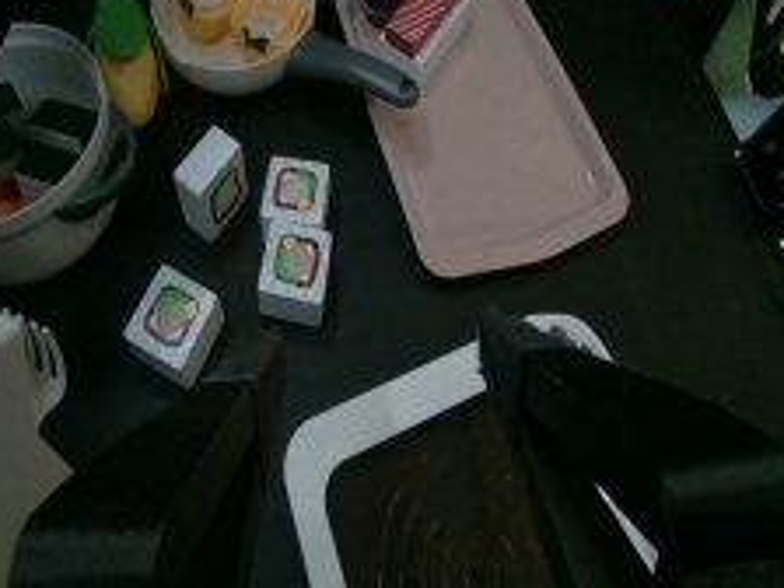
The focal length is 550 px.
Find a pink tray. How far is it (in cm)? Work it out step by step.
Position in the image: (516, 141)
Opposite edges: (378, 143), (567, 78)
Apparent span = sqrt((567 - 378)^2 + (143 - 78)^2) = 200 px
Actual span ≈ 16.1 cm
Distance from the camera = focal length * actual span / apparent span = 550 * 16.1 / 200 = 44.3 cm
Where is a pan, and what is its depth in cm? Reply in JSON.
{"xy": [239, 1], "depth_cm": 43.3}
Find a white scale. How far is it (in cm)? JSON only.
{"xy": [453, 526], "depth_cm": 30.4}
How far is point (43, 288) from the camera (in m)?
0.347
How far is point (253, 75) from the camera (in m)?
0.399
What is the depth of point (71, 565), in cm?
6.9
